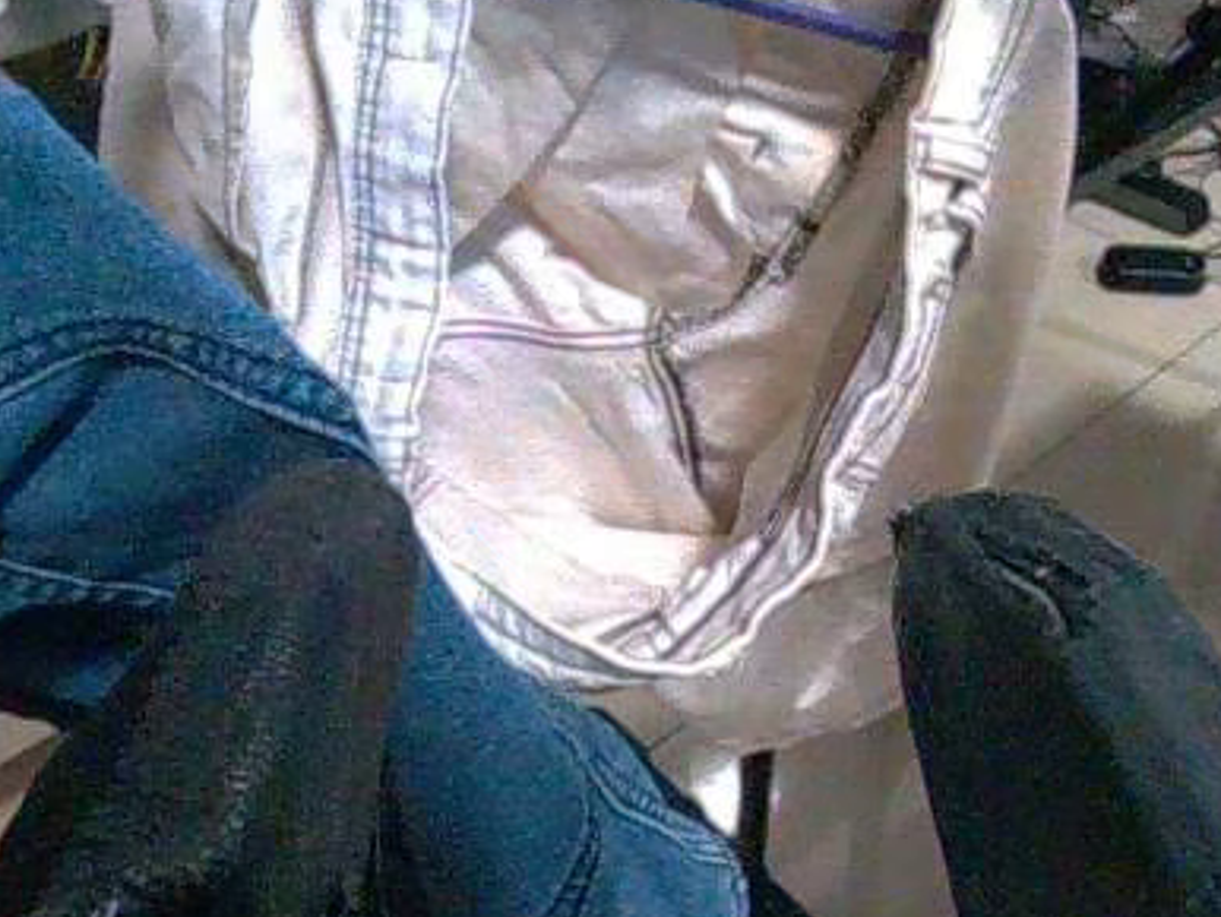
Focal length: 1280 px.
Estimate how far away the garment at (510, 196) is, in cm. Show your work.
Actual size ≈ 33.9 cm
Edge pixels: (102, 134), (1040, 278)
Size in pixels = √((1040 - 102)² + (278 - 134)²) = 949 px
Distance = focal length · actual size / size in pixels = 1280 · 33.9 / 949 = 45.7 cm
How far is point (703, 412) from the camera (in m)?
0.48
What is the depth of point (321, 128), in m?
0.41
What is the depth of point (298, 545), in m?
0.08
